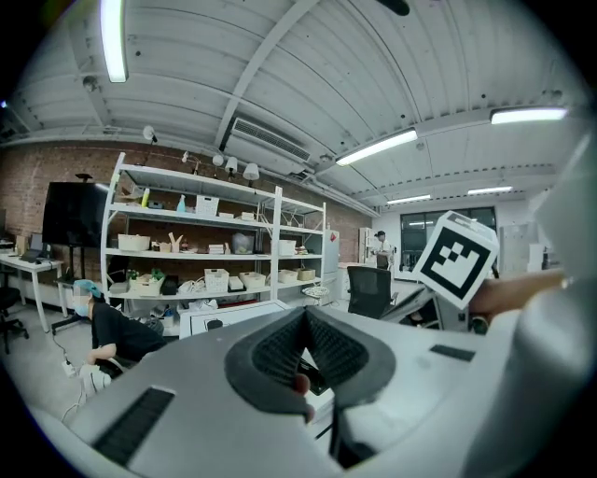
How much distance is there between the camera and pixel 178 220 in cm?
160.5

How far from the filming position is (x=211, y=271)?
164.7cm

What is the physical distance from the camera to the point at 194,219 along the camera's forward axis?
59.20 inches

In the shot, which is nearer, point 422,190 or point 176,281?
point 176,281

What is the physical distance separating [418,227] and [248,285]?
584.4cm

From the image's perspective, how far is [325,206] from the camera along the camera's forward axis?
8.569 feet

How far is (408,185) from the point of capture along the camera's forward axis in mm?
3004

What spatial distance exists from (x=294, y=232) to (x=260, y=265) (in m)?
0.923

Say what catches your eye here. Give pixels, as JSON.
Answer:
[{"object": "shelves", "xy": [205, 245]}]

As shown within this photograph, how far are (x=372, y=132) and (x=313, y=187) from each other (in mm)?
1629

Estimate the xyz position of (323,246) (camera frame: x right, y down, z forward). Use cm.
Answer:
(40.4, 13.4, 255.0)

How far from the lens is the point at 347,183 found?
3493mm

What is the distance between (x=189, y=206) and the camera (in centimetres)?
174.9

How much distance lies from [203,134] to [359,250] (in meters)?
4.992

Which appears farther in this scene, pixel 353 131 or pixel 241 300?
pixel 241 300

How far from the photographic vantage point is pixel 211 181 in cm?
140.8

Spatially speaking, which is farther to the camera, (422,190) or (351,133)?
(422,190)

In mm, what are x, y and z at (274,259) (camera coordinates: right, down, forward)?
(-359, 279, 1894)
